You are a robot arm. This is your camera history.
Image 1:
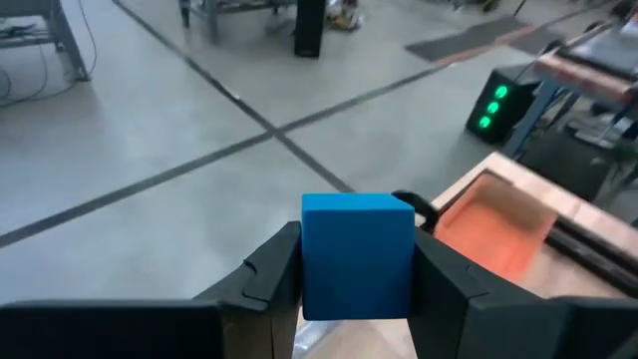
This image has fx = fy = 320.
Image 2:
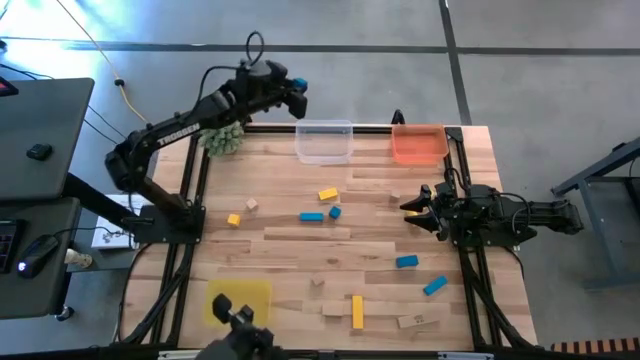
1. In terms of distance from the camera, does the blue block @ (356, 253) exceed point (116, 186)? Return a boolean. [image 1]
False
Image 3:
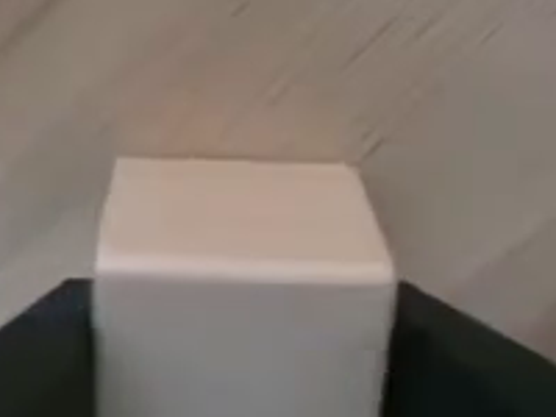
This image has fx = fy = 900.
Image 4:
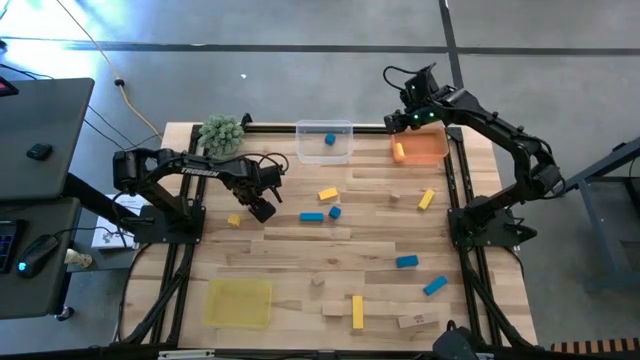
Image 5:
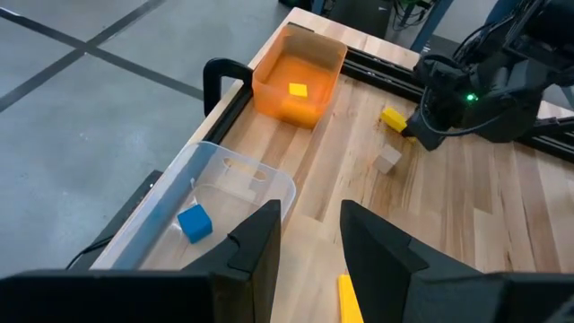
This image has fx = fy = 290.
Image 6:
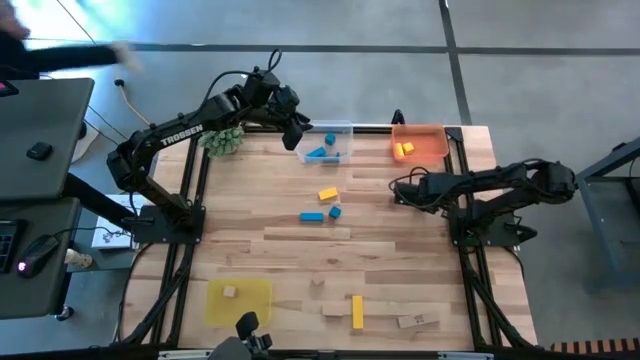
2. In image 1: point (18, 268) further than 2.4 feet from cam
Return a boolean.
True
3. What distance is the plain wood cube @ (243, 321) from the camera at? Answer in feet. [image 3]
Approx. 0.3 feet.
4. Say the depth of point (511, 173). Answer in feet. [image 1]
Approx. 2.2 feet.
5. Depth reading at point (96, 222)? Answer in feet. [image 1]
Approx. 4.9 feet.
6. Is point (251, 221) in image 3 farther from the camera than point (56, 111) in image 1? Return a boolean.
False
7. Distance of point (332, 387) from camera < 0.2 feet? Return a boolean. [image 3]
False
